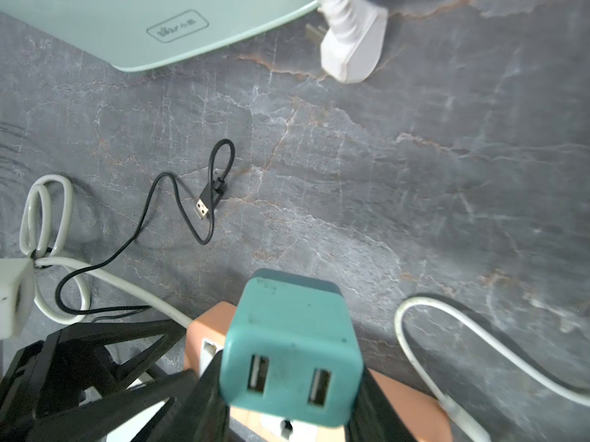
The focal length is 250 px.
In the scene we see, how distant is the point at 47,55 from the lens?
268mm

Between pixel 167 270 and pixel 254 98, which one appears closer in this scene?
pixel 254 98

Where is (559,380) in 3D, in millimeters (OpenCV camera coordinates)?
(121, 68, 118)

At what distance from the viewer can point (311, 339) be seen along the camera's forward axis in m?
0.069

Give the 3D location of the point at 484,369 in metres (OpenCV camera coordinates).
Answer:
(0.095, 0.070, 0.129)

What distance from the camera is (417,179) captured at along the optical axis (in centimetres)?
13.5

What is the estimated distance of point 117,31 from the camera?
144 mm

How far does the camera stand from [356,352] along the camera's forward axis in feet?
0.228

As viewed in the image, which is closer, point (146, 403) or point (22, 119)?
point (146, 403)

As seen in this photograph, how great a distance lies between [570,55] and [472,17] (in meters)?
0.043

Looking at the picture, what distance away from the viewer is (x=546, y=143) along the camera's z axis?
0.377ft

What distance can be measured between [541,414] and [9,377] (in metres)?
0.291

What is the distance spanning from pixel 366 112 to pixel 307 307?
110 mm

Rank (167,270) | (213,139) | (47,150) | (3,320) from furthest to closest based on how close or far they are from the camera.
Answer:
(47,150) > (167,270) > (213,139) > (3,320)

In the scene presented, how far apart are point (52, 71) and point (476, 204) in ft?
1.358

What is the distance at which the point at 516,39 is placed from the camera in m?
0.117

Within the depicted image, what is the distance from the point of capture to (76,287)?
0.271 meters

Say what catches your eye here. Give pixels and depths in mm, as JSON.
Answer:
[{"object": "charger", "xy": [291, 344], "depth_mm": 67}]
